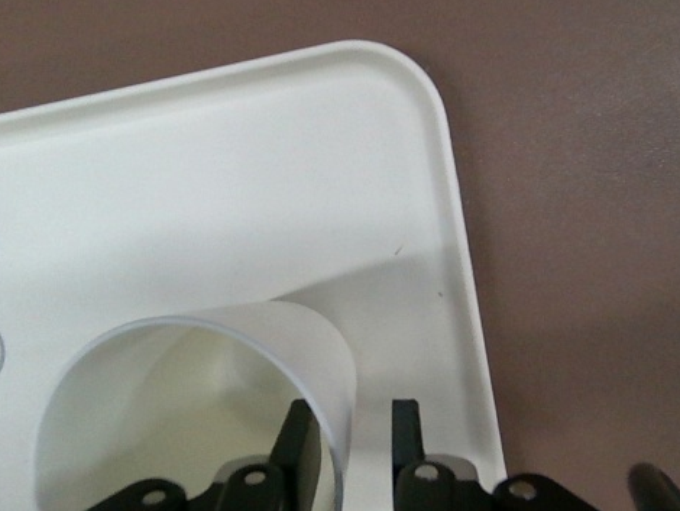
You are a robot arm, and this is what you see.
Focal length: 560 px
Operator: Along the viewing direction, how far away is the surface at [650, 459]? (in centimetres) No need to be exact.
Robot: 20 centimetres.
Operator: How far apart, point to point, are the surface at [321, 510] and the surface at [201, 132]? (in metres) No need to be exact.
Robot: 0.14 metres.
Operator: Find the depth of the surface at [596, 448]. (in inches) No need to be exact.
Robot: 8 inches.
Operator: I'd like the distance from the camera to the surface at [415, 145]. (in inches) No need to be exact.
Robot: 8 inches.
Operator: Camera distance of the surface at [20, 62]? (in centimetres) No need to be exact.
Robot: 23 centimetres.
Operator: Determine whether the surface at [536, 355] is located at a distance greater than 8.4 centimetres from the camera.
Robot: Yep.
